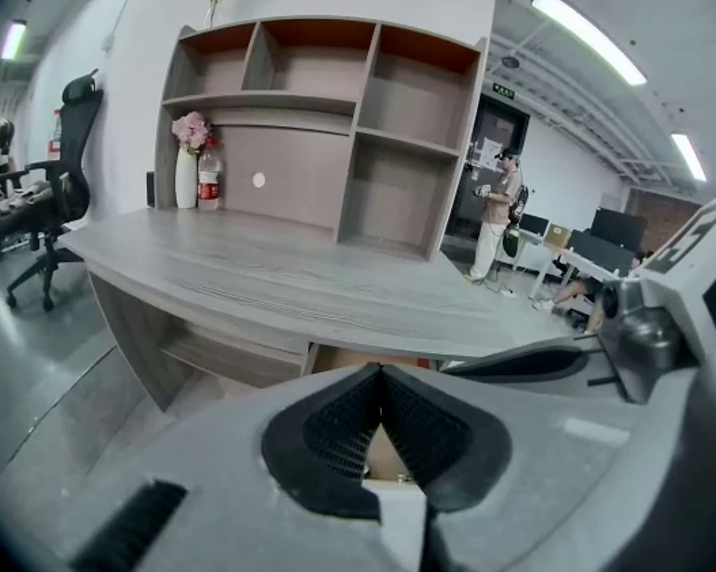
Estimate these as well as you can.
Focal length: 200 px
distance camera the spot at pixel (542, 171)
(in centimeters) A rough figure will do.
233

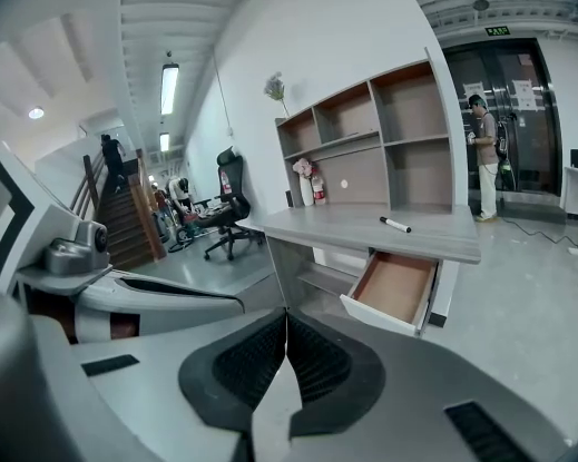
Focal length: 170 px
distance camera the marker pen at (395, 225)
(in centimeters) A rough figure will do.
48

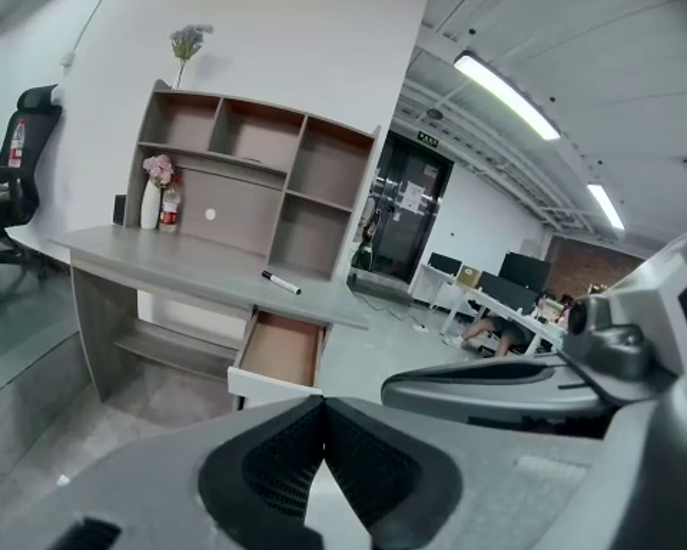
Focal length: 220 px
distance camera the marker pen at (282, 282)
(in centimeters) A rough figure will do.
59

